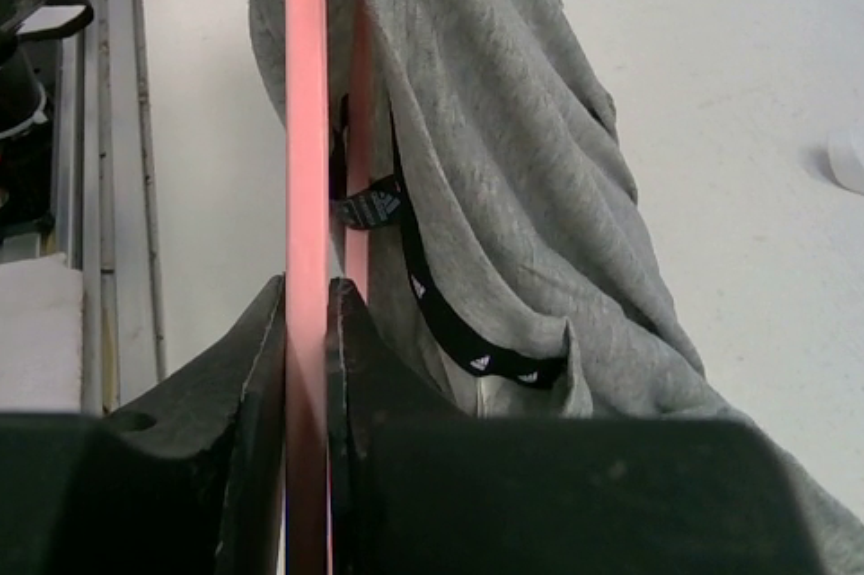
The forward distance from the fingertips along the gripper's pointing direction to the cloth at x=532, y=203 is 2.4 inches.
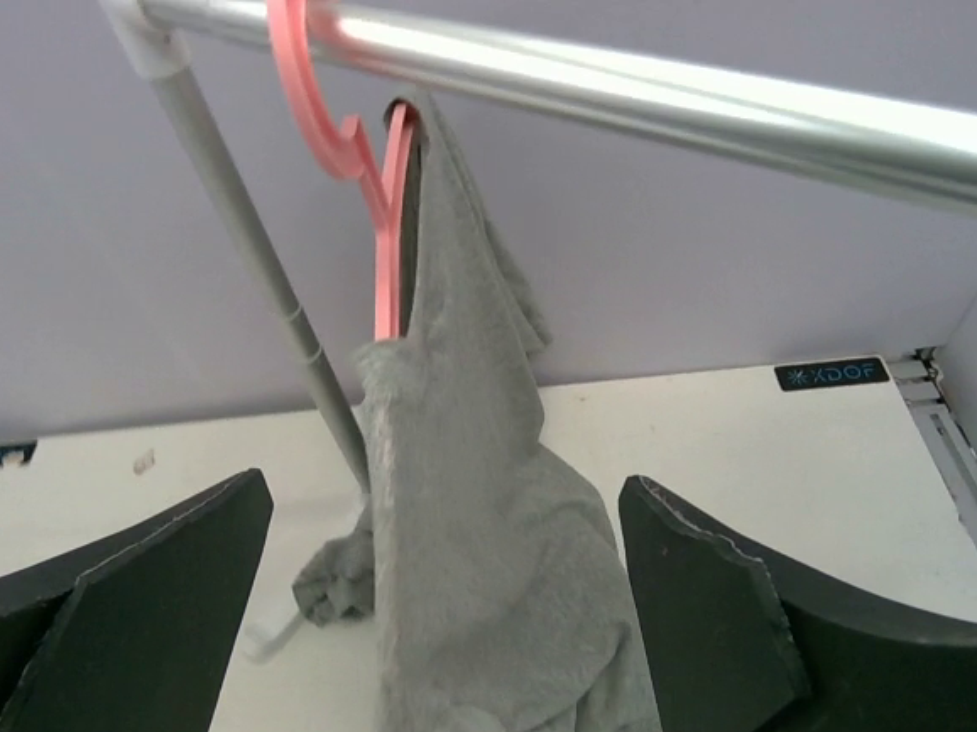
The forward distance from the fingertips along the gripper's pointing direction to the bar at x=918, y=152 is 1.9 inches.
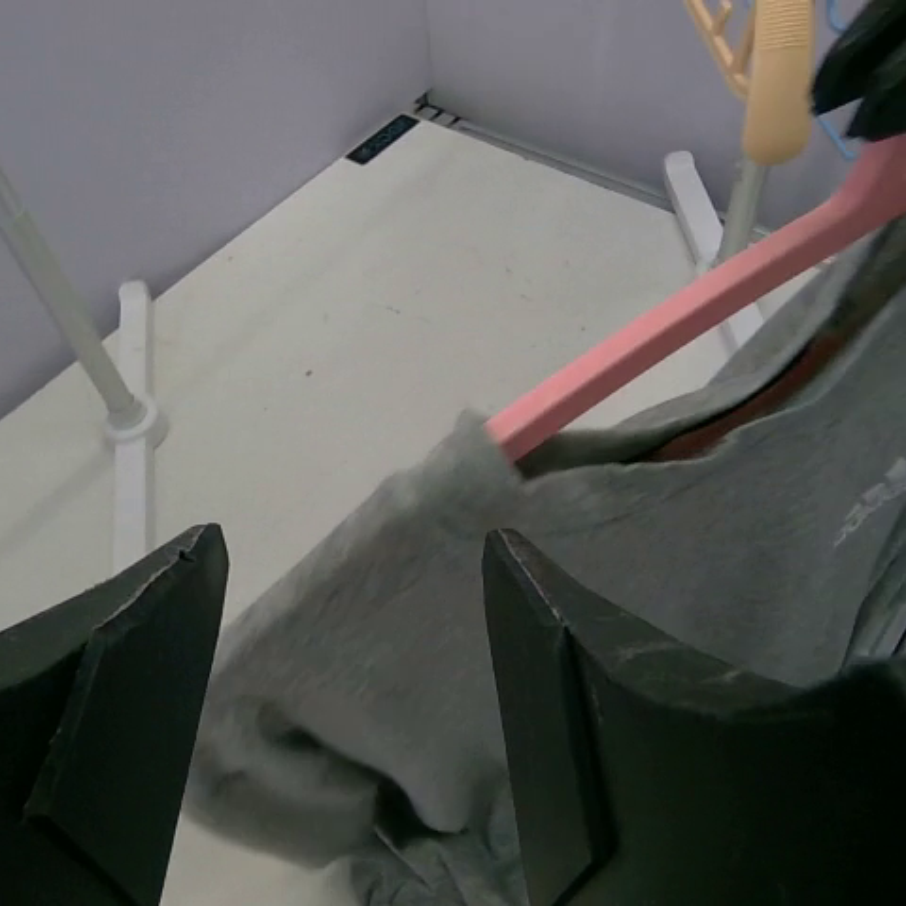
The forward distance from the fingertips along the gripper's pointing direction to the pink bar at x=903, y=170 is 3.0 inches.
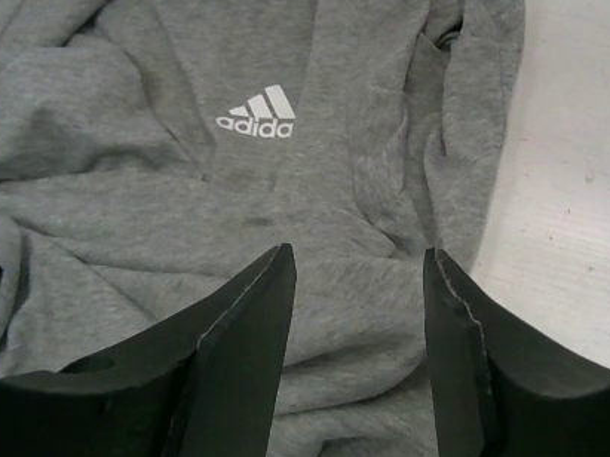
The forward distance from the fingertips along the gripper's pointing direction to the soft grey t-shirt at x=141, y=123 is 6.3 inches.
